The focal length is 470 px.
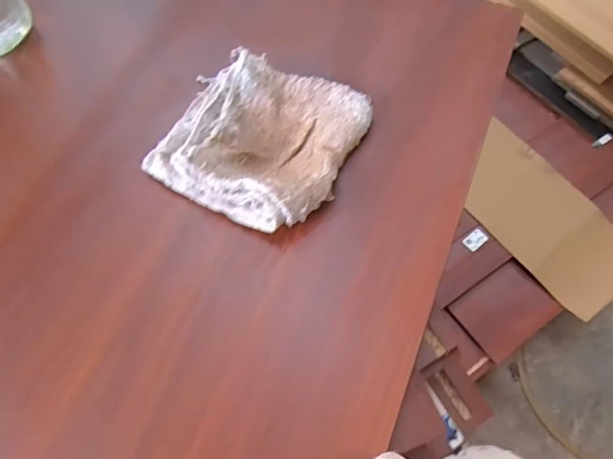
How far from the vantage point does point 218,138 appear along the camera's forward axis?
425mm

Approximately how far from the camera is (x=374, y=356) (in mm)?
352

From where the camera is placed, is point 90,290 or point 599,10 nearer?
point 90,290

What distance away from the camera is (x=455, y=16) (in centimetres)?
47.2

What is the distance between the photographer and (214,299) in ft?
1.25

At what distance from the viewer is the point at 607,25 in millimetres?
1342

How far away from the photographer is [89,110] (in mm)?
472

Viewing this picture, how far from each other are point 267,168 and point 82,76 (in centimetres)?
24.7

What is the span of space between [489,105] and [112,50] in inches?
15.70

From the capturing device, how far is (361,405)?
1.104 ft

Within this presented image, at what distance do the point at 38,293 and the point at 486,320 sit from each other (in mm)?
1011

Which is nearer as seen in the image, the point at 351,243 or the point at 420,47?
the point at 351,243

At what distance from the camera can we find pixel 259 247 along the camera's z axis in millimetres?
393

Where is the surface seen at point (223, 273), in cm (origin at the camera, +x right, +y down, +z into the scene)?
(-6.9, 3.6, 38.8)

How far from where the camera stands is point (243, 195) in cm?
38.4

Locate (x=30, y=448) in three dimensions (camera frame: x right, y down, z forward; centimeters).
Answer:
(-19.5, 15.5, 33.0)

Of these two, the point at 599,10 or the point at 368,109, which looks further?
the point at 599,10

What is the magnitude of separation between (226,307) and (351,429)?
0.13 meters

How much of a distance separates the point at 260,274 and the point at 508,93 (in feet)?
4.23

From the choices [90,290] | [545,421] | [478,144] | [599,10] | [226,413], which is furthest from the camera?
[599,10]

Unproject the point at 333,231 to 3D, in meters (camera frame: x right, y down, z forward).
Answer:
(0.023, 0.002, 0.395)

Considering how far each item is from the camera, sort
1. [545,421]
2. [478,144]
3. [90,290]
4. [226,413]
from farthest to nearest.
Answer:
[545,421] > [478,144] > [90,290] > [226,413]

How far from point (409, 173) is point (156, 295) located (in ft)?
0.79
